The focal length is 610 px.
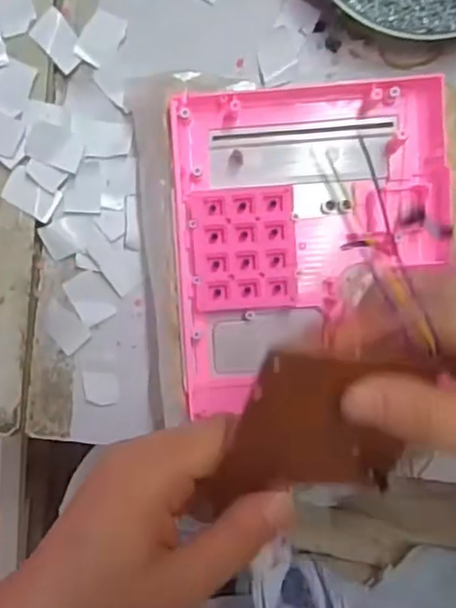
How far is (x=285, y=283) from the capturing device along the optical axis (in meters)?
0.309

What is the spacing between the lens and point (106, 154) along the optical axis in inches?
13.35

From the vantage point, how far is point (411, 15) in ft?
1.117

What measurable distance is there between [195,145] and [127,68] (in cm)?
7.1

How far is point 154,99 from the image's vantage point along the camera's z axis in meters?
0.313

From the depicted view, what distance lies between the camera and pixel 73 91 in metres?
0.340

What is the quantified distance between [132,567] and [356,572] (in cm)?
22.3

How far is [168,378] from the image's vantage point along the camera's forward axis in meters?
0.314

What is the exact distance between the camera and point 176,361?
30.9 centimetres

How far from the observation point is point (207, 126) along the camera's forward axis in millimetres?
314

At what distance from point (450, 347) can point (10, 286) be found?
0.233 meters

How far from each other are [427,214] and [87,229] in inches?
7.06

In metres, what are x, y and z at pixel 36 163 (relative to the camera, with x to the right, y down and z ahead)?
(-0.105, -0.076, 0.329)

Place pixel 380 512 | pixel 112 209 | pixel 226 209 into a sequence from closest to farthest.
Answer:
pixel 226 209 < pixel 112 209 < pixel 380 512

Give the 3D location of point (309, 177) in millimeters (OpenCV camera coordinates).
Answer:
(40, -63, 319)

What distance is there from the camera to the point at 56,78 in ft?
1.112

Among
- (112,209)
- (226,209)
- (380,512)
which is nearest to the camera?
(226,209)

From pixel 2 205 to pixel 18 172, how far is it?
2.0cm

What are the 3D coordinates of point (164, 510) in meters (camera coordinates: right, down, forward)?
(-0.024, 0.077, 0.220)

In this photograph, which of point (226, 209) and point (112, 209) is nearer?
point (226, 209)
